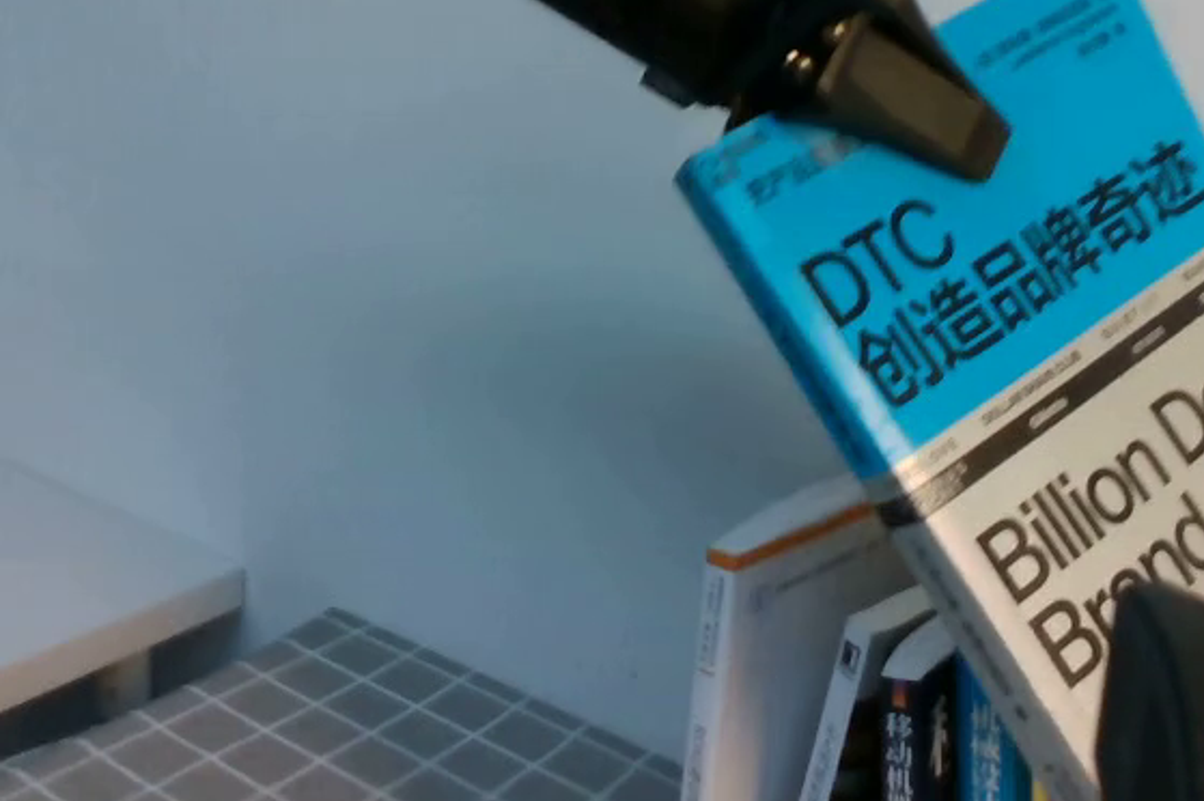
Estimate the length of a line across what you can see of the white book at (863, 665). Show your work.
True size: about 7.9 cm
Endpoints: (805, 772), (904, 591)
Size in pixels = sqrt((904 - 805)^2 + (772 - 591)^2) = 206 px
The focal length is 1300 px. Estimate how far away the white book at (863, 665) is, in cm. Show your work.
Depth = focal length * true size / size in pixels = 1300 * 7.9 / 206 = 49.9 cm
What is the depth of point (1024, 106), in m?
0.39
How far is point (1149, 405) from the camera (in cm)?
38.8
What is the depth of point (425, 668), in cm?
88.0
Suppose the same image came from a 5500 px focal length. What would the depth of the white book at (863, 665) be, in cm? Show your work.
Depth = focal length * true size / size in pixels = 5500 * 7.9 / 206 = 210.9 cm
